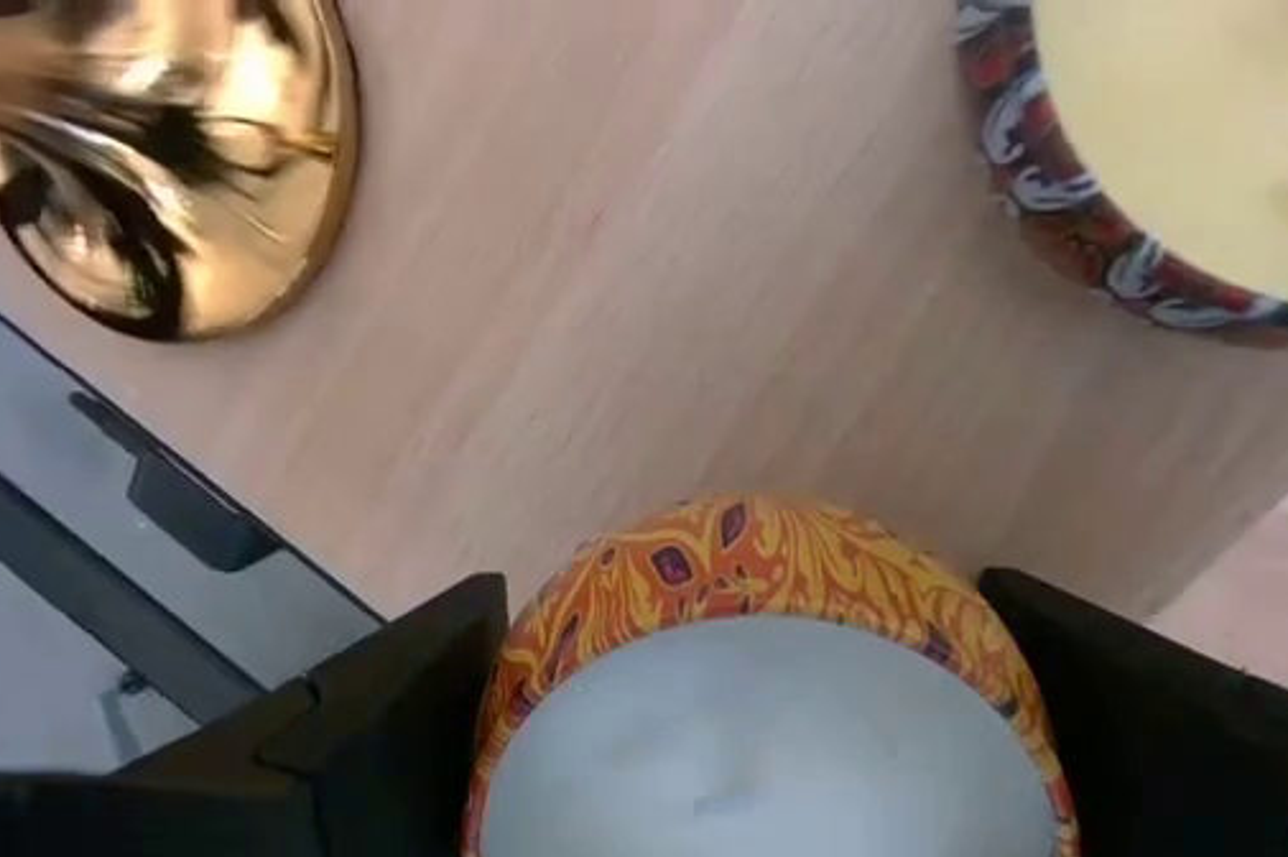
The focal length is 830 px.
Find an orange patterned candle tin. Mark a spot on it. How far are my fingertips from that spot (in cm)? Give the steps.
Where the fingertips would meet: pixel (736, 605), depth ≈ 10.9 cm
Orange patterned candle tin: pixel (768, 715), depth ≈ 7.5 cm
Ahead = object depth - fingertip depth = 7.5 - 10.9 = -3.4 cm
Right of the fingertips ≈ 0.0 cm
Down from the fingertips ≈ 0.4 cm
Distance = sqrt(ahead^2 + right^2 + down^2) = sqrt((-3.4)^2 + 0.0^2 + 0.4^2) = 3.4 cm
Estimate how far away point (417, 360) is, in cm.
12.3
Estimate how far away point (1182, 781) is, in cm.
6.7
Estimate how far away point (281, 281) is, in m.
0.119
